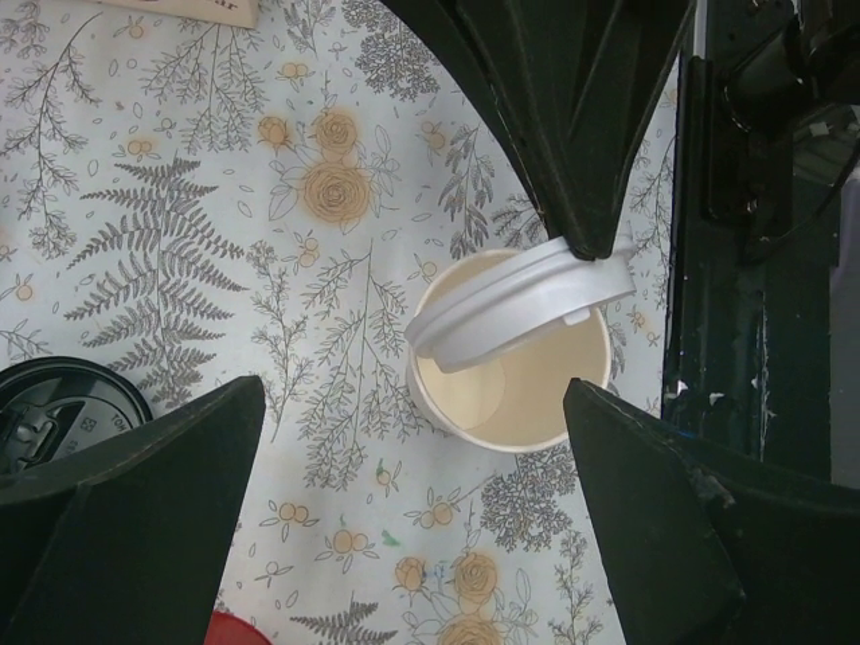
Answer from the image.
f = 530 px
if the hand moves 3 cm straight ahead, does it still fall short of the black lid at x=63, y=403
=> yes
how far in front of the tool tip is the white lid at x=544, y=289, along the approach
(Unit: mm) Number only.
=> 29
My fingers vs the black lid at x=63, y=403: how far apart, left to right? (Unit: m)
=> left by 0.19
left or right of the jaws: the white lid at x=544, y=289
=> right
